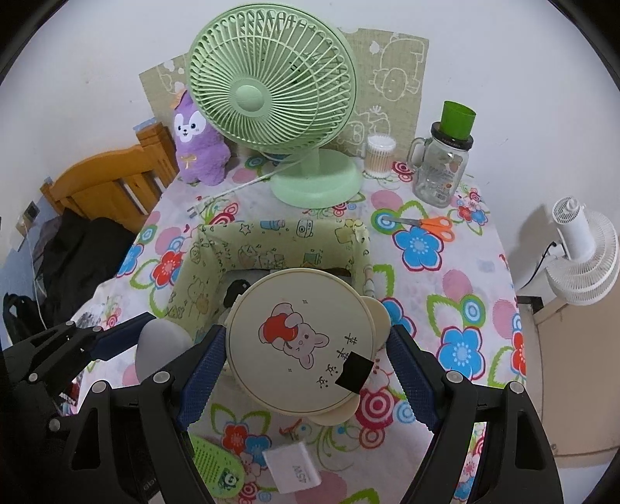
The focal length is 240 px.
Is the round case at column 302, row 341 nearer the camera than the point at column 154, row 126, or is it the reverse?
the round case at column 302, row 341
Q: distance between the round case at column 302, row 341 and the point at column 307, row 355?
7 mm
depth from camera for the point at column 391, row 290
302 mm
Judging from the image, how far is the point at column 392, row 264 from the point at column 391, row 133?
287 mm
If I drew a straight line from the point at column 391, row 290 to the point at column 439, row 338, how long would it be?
92 mm
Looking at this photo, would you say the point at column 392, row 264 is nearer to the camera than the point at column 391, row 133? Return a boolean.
true
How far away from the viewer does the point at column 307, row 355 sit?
106 mm
